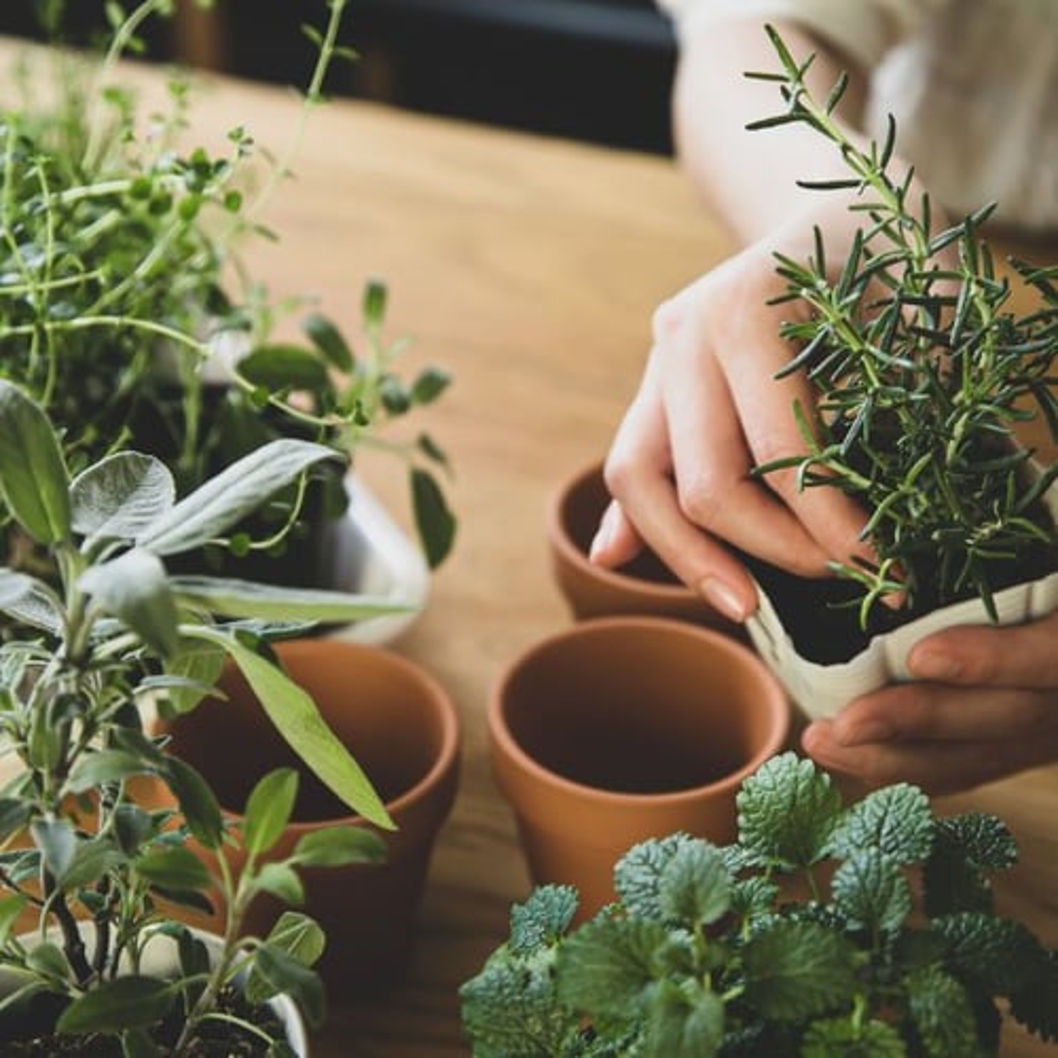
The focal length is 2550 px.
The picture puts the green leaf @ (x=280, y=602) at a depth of 70 cm.
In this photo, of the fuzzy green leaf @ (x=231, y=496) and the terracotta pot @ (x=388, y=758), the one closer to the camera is the fuzzy green leaf.
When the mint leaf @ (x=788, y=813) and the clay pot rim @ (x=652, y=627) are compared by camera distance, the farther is the clay pot rim.
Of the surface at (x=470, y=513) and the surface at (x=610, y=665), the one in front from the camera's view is the surface at (x=610, y=665).
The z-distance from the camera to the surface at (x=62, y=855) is 70 cm.
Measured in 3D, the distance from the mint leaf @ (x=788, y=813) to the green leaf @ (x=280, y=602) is 17 cm.
